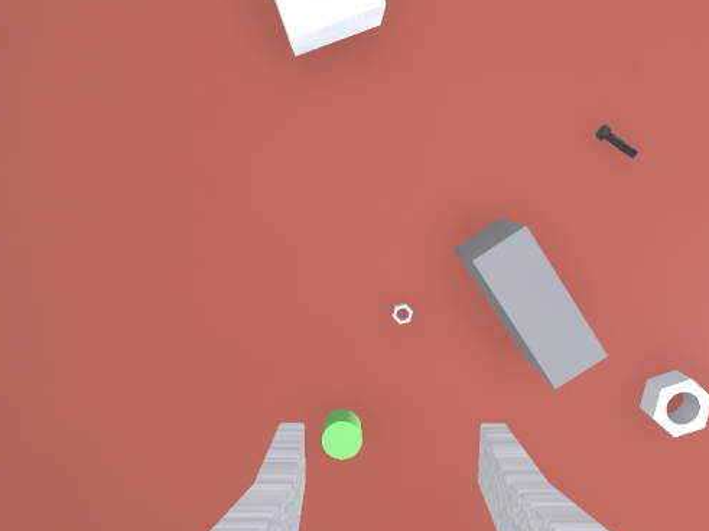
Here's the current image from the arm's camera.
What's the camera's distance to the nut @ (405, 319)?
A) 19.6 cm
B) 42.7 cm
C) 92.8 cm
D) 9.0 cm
B

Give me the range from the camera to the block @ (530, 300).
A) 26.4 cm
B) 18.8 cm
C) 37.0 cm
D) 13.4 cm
C

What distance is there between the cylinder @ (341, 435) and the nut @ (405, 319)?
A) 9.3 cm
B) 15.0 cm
A

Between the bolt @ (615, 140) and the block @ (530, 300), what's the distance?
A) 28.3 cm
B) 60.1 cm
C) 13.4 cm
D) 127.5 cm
C

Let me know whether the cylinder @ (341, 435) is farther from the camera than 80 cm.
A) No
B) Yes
A

